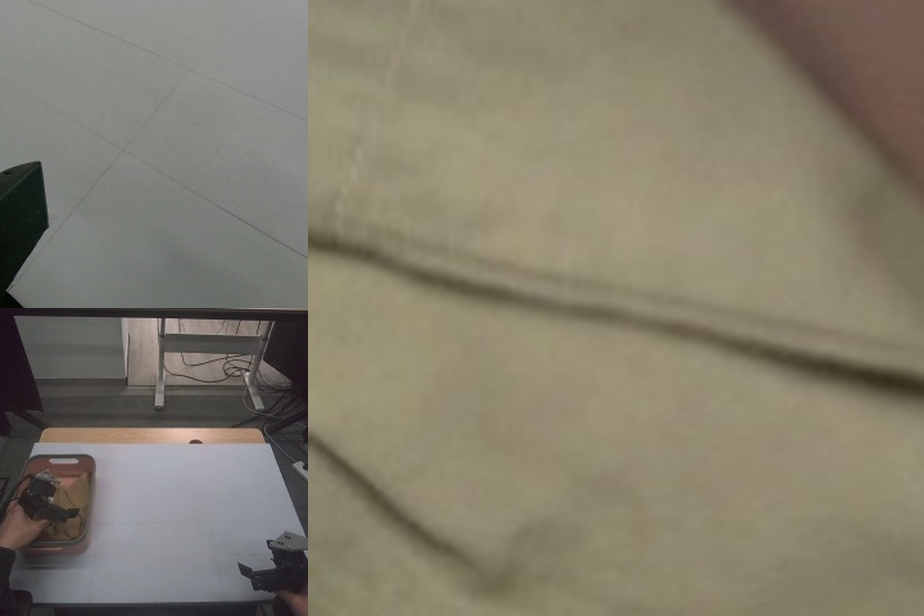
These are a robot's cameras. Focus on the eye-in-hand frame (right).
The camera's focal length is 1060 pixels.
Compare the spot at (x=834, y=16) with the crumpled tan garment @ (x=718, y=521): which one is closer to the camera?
The crumpled tan garment @ (x=718, y=521)

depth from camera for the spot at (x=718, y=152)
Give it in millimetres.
140 mm

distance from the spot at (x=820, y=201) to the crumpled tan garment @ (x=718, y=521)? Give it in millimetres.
45 mm

